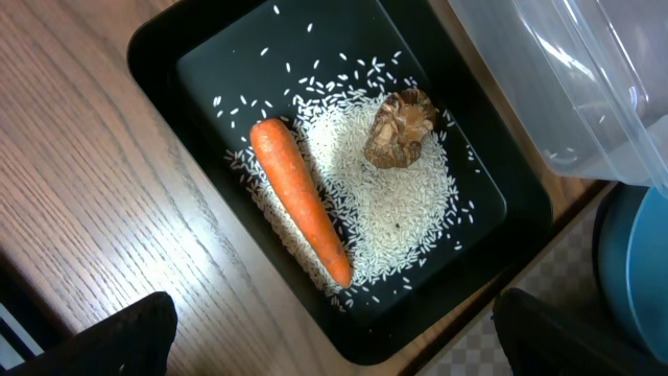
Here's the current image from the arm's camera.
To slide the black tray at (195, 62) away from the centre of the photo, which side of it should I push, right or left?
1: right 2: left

1: right

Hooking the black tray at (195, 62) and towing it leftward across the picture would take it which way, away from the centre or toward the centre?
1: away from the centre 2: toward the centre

1: away from the centre

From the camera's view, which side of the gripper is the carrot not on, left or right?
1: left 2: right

2: right

